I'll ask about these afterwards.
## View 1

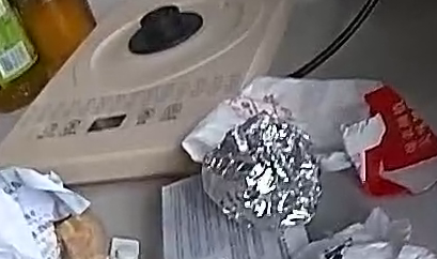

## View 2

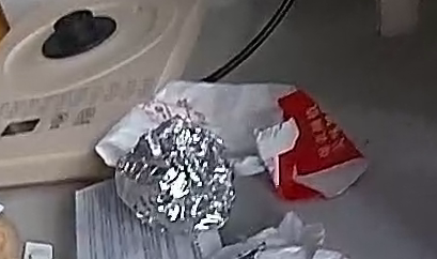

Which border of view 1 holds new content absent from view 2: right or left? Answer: left
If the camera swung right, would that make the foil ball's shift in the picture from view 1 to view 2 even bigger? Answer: yes
